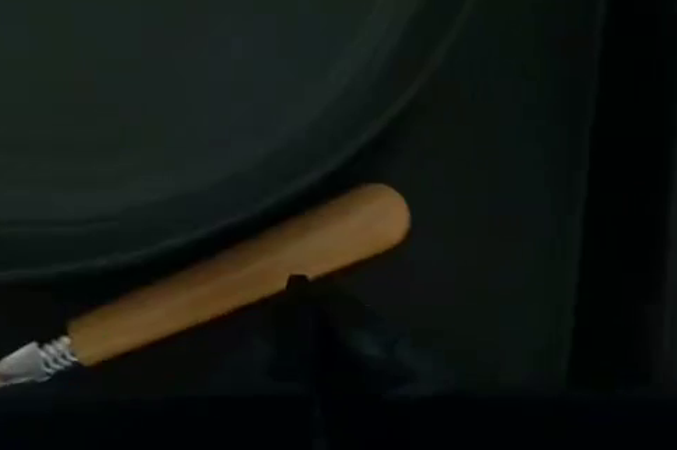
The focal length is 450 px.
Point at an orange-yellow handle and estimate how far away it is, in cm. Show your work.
Pixel: (348, 229)
Opposite edges: (75, 354), (404, 204)
Size in the image = √((404 − 75)² + (354 − 204)²) = 362 px
True size ≈ 9.7 cm
Depth = focal length × true size ÷ size in the image = 450 × 9.7 ÷ 362 = 12.1 cm
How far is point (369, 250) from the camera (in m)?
0.122
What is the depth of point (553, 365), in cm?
12.5
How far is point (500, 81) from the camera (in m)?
0.145
